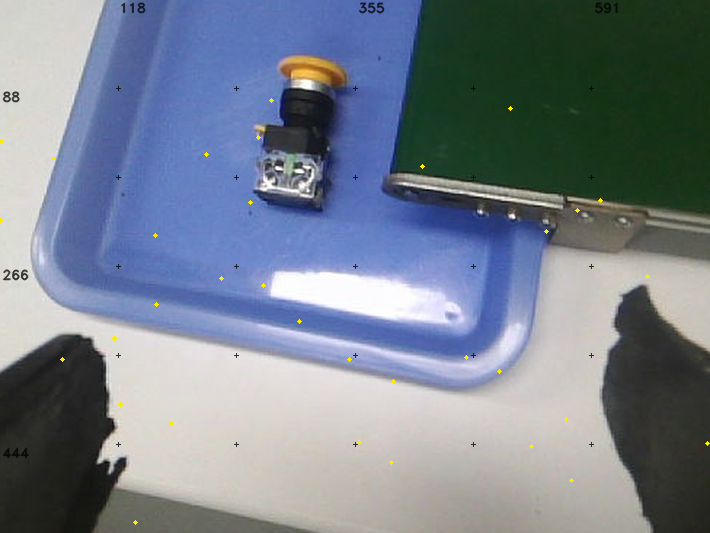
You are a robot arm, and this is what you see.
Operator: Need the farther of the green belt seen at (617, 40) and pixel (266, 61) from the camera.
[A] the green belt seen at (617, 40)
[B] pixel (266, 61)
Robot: B
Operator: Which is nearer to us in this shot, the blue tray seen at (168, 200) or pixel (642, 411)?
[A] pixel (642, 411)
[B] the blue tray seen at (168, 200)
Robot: A
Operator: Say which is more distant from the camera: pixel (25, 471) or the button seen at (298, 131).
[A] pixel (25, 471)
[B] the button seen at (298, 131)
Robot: B
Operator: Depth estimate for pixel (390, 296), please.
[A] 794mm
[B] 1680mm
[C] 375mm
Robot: C
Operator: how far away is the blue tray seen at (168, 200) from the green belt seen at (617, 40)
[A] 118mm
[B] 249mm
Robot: B
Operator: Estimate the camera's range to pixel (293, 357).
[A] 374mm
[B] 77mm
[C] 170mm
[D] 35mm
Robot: A
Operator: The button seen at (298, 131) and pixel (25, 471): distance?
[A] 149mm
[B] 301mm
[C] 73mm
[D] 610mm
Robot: B
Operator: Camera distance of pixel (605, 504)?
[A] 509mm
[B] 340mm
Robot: B
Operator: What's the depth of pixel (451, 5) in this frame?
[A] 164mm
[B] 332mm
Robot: B
